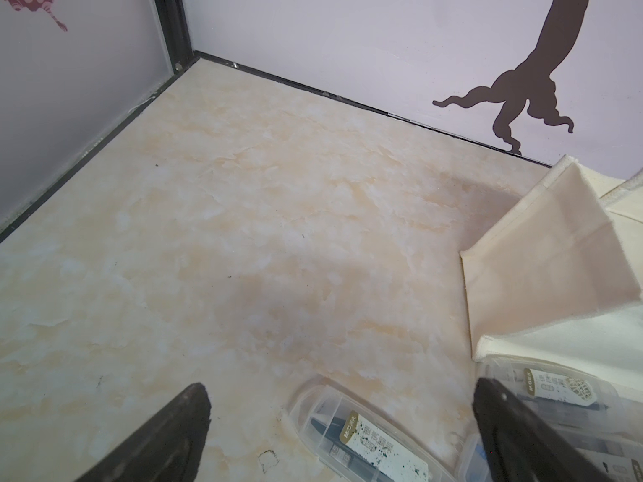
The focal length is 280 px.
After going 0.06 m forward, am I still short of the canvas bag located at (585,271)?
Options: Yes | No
Yes
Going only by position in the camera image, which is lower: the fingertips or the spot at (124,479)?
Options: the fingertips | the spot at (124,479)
the spot at (124,479)
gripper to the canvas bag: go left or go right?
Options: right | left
right
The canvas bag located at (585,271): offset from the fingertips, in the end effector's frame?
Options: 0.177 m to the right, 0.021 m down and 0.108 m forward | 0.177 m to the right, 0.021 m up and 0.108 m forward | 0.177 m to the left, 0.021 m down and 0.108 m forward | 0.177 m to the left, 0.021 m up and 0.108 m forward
0.177 m to the right, 0.021 m down and 0.108 m forward
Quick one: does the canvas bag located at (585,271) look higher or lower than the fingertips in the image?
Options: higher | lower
higher
